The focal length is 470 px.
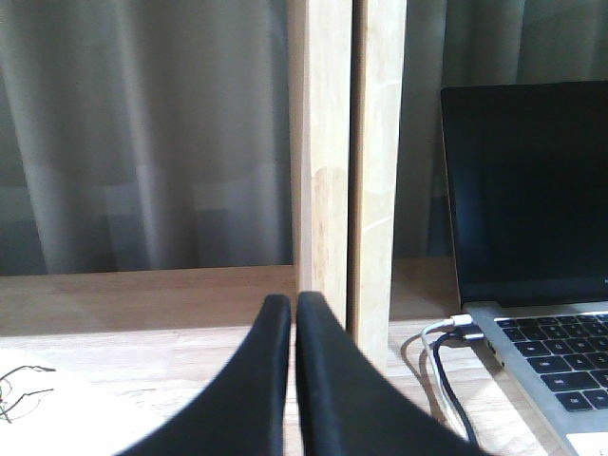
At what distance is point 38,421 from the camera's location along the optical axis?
34.1cm

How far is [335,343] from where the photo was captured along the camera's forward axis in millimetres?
91

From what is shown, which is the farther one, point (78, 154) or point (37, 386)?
point (78, 154)

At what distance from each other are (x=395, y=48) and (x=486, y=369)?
0.290 metres

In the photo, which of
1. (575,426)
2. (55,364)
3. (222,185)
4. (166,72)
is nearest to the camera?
(575,426)

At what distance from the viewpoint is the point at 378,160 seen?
224 millimetres

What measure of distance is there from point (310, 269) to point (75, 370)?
0.257 meters

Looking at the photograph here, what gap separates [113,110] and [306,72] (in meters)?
0.401

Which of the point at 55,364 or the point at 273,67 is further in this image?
the point at 273,67

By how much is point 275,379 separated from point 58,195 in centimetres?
58.5

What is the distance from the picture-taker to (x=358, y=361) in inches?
3.34

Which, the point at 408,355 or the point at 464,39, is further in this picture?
the point at 464,39

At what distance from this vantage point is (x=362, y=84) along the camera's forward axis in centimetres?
21.6

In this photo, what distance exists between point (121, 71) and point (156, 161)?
112 mm

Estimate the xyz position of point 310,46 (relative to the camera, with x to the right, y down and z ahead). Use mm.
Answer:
(8, -72, 210)

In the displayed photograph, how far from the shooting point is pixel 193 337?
17.06 inches

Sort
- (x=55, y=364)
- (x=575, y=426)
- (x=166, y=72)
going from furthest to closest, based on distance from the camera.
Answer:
(x=166, y=72) > (x=55, y=364) > (x=575, y=426)

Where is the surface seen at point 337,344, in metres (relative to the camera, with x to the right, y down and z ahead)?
(0.009, 0.026, 0.090)

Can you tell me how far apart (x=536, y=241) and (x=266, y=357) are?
44.5 centimetres

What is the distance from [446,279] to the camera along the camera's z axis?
20.71 inches

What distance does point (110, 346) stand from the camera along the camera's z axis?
424 mm

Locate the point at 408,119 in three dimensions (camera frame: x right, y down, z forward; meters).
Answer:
(0.139, -0.108, 0.571)

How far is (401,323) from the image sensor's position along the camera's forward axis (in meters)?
0.447
